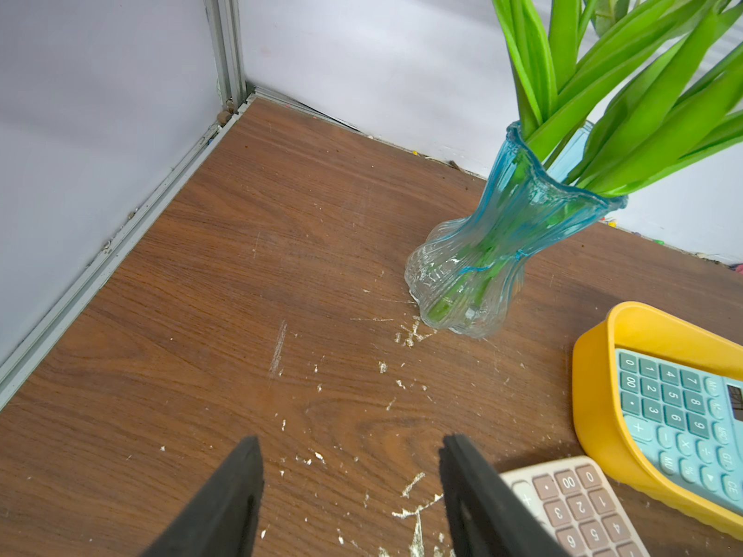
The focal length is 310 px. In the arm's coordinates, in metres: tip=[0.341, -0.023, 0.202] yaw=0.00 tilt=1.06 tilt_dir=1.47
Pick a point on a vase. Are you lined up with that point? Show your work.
Vase: at (464, 275)
Going straight down, the gripper lands at: (304, 478)
Error right in the picture ≈ 0.126 m
Error up in the picture ≈ 0.143 m
Picture right, in the arm's axes = (cos(yaw), sin(yaw)) = (cos(0.00), sin(0.00)) = (1.000, 0.000)
Picture up, in the arm's axes = (-sin(yaw), cos(yaw)) = (0.000, 1.000)
Move = error right × picture right + error up × picture up = 0.126 × (1.000, 0.000) + 0.143 × (0.000, 1.000) = (0.126, 0.143) m
Target = tip + move = (0.341, -0.023) + (0.126, 0.143) = (0.467, 0.120) m
Length of the move = √(0.126² + 0.143²) = 0.191 m
Lined up (within 0.02 m)? 0.191 ≥ 0.02, so no
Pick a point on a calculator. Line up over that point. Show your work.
Calculator: at (563, 490)
Going straight down, the gripper lands at: (304, 478)
Error right in the picture ≈ 0.219 m
Error up in the picture ≈ -0.008 m
Picture right, in the arm's axes = (cos(yaw), sin(yaw)) = (cos(0.00), sin(0.00)) = (1.000, 0.000)
Picture up, in the arm's axes = (-sin(yaw), cos(yaw)) = (0.000, 1.000)
Move = error right × picture right + error up × picture up = 0.219 × (1.000, 0.000) + (-0.008) × (0.000, 1.000) = (0.219, -0.008) m
Target = tip + move = (0.341, -0.023) + (0.219, -0.008) = (0.560, -0.031) m
Length of the move = √(0.219² + (-0.008)²) = 0.219 m
Lined up already (within 0.02 m)? 0.219 ≥ 0.02, so no
